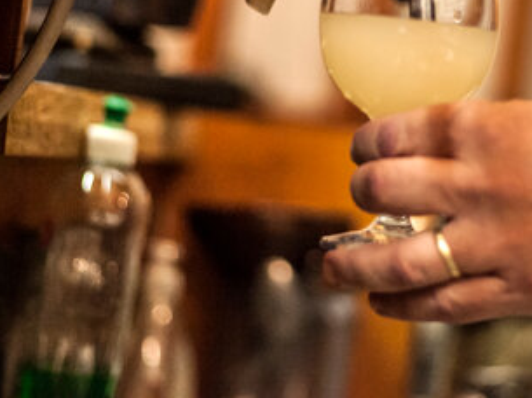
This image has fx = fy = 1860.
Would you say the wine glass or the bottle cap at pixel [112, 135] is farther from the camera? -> bottle cap
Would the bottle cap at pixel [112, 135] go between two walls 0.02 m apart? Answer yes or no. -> No.
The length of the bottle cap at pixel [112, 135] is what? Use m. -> 0.045
